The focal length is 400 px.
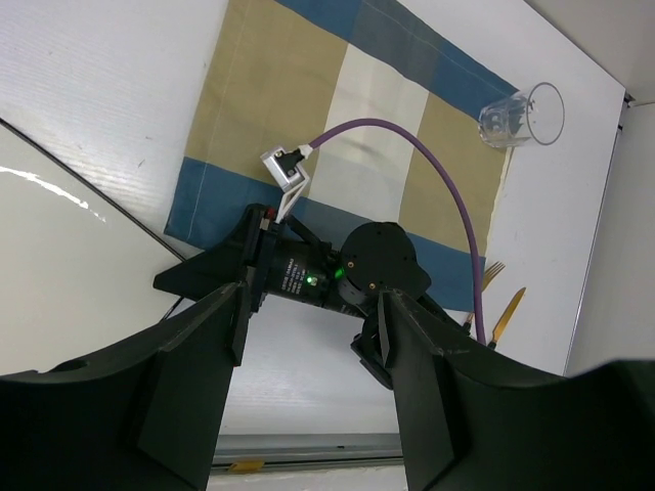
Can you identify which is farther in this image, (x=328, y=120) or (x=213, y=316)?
(x=328, y=120)

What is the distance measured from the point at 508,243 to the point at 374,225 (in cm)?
44.4

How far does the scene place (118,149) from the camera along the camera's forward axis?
0.378 meters

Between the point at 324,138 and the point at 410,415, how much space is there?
0.401 meters

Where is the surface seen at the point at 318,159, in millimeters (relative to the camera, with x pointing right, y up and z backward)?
(-10, 107, -477)

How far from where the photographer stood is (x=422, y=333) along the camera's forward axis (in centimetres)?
9.7

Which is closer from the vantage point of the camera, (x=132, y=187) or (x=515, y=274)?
(x=132, y=187)

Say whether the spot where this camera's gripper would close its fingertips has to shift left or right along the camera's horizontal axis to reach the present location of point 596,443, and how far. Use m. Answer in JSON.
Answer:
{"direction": "right", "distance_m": 0.031}

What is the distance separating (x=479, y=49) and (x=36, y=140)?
22.56 inches

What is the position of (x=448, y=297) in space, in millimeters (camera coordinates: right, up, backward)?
(178, -70, -590)

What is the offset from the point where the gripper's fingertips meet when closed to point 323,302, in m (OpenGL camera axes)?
(0.003, -0.032, -0.220)

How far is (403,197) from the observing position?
545 mm

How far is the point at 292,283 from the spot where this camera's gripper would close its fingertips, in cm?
21.3

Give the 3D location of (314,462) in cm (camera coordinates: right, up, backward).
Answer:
(-1.7, -27.8, -51.9)

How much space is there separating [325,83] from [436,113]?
178 millimetres

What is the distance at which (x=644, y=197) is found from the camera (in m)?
0.792

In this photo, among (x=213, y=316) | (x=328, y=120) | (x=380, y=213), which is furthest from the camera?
(x=380, y=213)

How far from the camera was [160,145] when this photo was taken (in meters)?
0.395

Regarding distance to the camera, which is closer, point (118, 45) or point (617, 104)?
point (118, 45)

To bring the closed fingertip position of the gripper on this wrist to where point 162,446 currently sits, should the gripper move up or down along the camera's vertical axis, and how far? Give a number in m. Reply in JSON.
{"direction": "down", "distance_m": 0.024}

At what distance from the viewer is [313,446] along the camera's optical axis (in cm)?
51.8

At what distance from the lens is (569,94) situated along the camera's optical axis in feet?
2.322

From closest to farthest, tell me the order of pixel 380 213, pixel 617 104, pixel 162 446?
pixel 162 446 < pixel 380 213 < pixel 617 104

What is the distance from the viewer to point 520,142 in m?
0.579

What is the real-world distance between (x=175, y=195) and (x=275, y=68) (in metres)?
0.179

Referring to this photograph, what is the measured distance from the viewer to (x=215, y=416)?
0.119 metres

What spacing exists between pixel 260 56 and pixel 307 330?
319 millimetres
